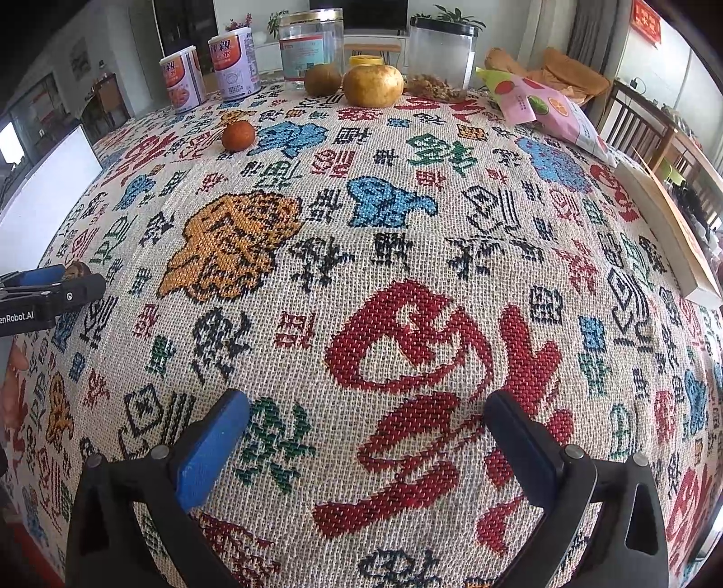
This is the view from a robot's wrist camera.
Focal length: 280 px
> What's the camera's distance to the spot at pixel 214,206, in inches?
about 6.5 in
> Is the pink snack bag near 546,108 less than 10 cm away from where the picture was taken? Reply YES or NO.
NO
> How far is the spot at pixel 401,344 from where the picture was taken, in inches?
about 4.7 in
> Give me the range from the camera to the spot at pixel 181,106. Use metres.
about 0.285 m
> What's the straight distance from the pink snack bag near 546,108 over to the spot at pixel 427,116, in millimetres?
about 151 mm
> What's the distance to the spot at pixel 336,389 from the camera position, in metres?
about 0.110 m
